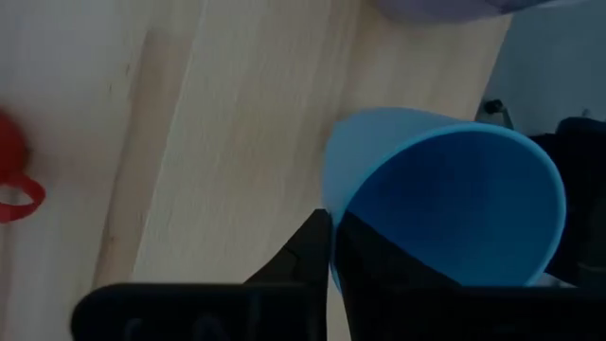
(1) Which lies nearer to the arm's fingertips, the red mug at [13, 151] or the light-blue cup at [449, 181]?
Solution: The light-blue cup.
